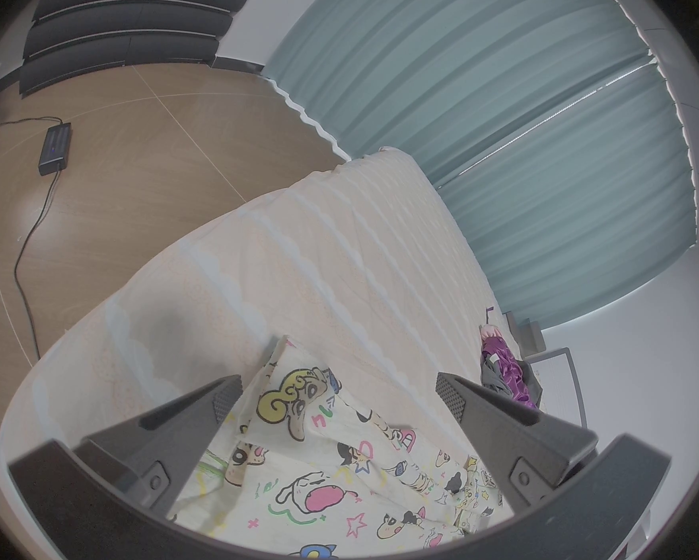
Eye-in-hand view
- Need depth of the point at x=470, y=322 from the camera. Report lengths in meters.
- about 0.533 m
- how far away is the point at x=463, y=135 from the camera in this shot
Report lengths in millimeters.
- about 1040 mm
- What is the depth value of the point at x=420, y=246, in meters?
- about 0.457 m
